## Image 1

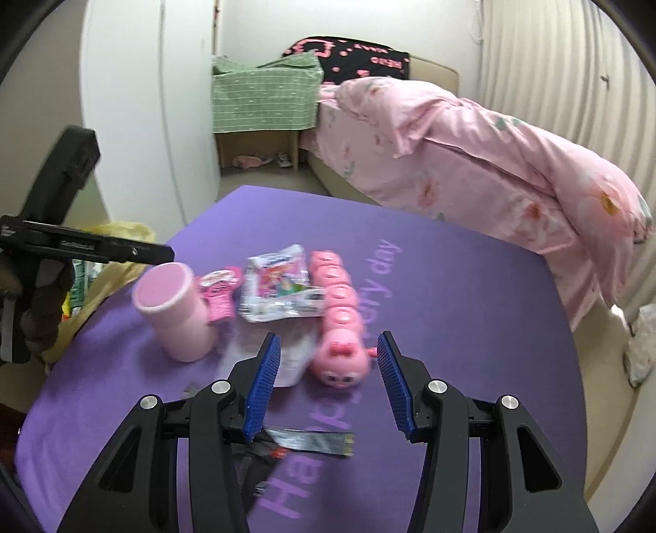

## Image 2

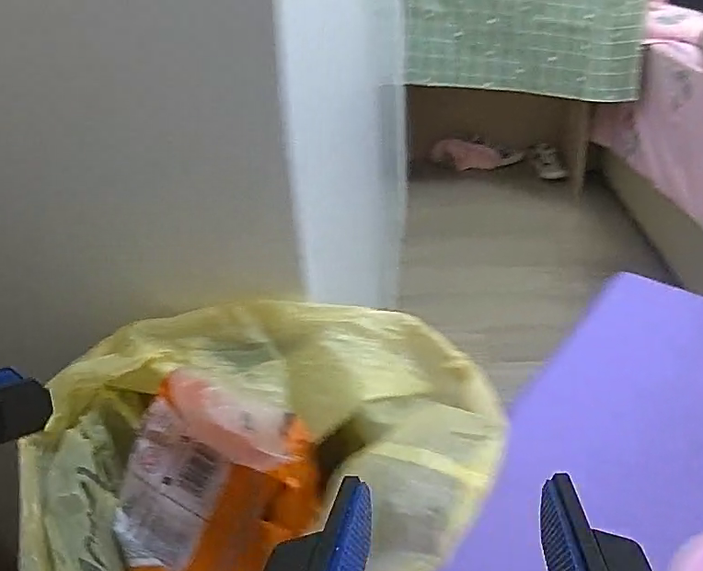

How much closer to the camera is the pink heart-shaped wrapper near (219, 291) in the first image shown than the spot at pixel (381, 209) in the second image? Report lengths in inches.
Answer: 25.3
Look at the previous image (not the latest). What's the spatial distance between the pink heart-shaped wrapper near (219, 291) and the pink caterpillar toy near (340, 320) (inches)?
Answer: 4.4
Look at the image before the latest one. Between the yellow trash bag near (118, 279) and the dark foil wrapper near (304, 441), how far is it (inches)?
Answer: 9.8
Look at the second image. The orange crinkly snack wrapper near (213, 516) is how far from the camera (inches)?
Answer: 12.1
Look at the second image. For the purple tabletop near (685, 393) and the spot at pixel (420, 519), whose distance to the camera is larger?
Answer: purple tabletop near (685, 393)
